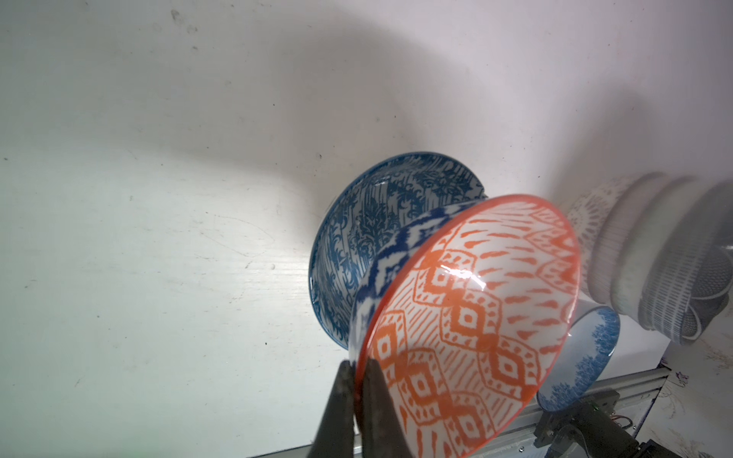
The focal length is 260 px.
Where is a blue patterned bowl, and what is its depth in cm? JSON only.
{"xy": [413, 183], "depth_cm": 17.0}
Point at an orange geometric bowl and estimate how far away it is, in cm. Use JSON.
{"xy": [467, 325], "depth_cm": 15.2}
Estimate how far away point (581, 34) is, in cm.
20.9
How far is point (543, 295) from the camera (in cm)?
13.1
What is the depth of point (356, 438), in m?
0.24
